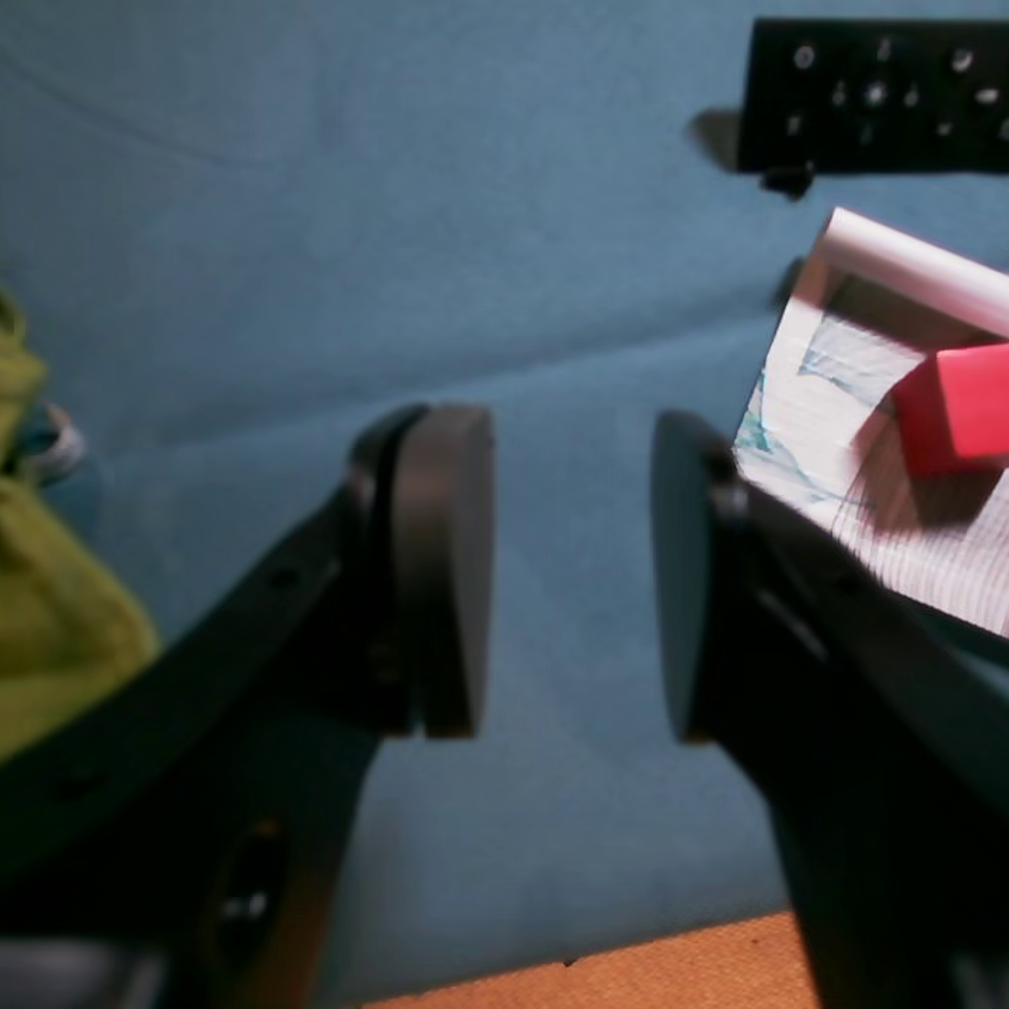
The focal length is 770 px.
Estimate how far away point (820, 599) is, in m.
0.076
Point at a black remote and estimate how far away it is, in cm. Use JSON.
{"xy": [877, 95], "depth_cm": 22.9}
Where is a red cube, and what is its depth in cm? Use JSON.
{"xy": [977, 401], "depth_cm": 20.4}
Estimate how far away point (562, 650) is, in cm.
22.2
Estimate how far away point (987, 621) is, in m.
0.224
